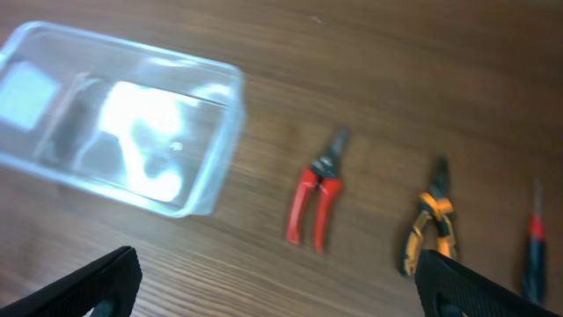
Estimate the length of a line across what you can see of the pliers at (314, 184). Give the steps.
True size ≈ 5.3 cm
Endpoints: (299, 180), (338, 192)
Size in the image = √((338 - 299)² + (192 - 180)²) = 41 px
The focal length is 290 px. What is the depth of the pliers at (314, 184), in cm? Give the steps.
Depth = focal length × true size / size in the image = 290 × 5.3 / 41 = 37.5 cm
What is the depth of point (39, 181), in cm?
41.4
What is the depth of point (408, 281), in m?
0.343
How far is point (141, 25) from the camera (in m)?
0.487
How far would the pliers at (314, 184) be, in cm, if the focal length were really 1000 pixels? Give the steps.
Depth = focal length × true size / size in the image = 1000 × 5.3 / 41 = 129.3 cm
